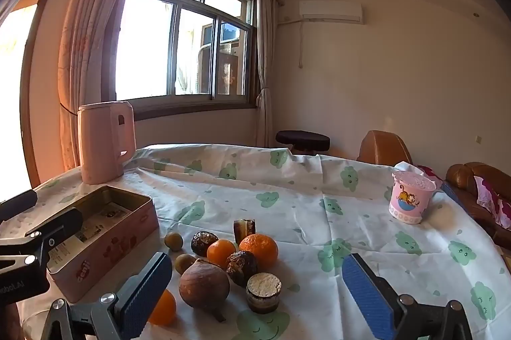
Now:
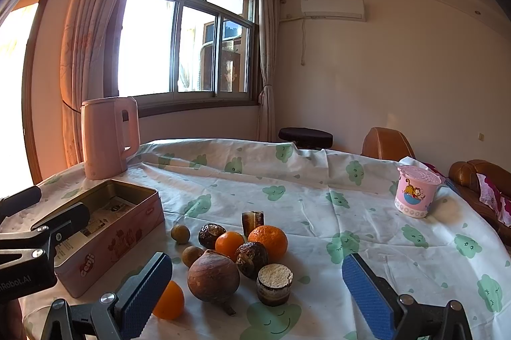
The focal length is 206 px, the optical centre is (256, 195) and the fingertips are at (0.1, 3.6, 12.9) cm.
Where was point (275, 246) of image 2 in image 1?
[265, 255]
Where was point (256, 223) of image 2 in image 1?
[248, 231]
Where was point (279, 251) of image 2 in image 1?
[269, 260]
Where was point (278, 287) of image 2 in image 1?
[267, 296]
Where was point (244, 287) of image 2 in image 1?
[234, 295]
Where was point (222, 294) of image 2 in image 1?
[213, 301]
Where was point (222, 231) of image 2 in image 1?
[214, 239]
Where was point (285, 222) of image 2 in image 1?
[277, 229]
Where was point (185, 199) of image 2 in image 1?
[179, 206]
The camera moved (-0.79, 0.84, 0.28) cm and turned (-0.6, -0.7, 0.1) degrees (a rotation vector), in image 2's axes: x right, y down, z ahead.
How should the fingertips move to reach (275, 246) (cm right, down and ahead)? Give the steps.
Match in image 1: (265, 255)
Lens distortion: small
With the camera's turn undone = (265, 255) rotated by (0.6, 0.7, -0.1) degrees = (268, 253)
Parallax in x = 268 − 275 = -7 px, too small to triangulate
Depth by eye ≈ 22.2 cm
Right of the camera = (x − centre x) × depth / focal length = (275 − 256) × 22.2 / 206 = 2.0 cm
Down from the camera = (y − centre y) × depth / focal length = (246 − 195) × 22.2 / 206 = 5.5 cm
From the fingertips = (right, down, depth) − fingertips = (2.0, 5.5, 22.2) − (0.1, 3.6, 12.9) = (1.9, 1.9, 9.3) cm
If I closed now, would that point be between the fingertips? no
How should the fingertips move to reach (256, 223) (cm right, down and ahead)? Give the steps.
Match in image 1: (248, 231)
Lens distortion: small
With the camera's turn undone = (248, 231) rotated by (0.6, 0.7, -0.1) degrees = (251, 229)
Parallax in y = 229 − 223 = 6 px, too small to triangulate
Depth by eye ≈ 26.3 cm
Right of the camera = (x − centre x) × depth / focal length = (256 − 256) × 26.3 / 206 = 0.0 cm
Down from the camera = (y − centre y) × depth / focal length = (223 − 195) × 26.3 / 206 = 3.6 cm
From the fingertips = (right, down, depth) − fingertips = (0.0, 3.6, 26.3) − (0.1, 3.6, 12.9) = (-0.1, 0.0, 13.4) cm
If I closed now, would that point be between the fingertips? no
